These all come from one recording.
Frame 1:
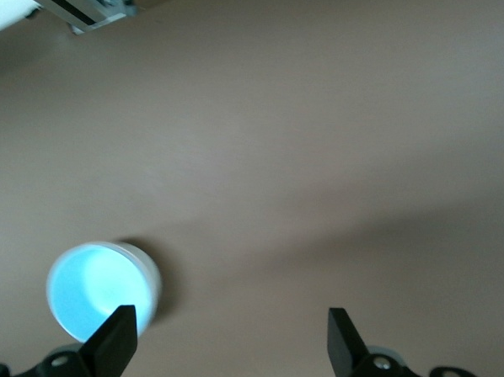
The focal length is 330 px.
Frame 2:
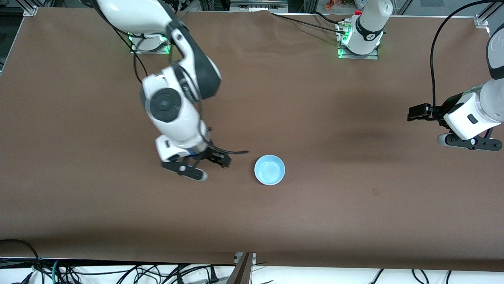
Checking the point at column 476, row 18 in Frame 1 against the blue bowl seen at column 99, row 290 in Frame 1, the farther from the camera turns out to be the blue bowl seen at column 99, row 290 in Frame 1.
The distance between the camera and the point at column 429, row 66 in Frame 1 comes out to thirty-six centimetres.
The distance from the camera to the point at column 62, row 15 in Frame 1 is thirty-seven centimetres.
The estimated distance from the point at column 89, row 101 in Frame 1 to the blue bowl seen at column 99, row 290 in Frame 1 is twenty-four centimetres.
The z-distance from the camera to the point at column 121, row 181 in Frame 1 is forty-two centimetres.
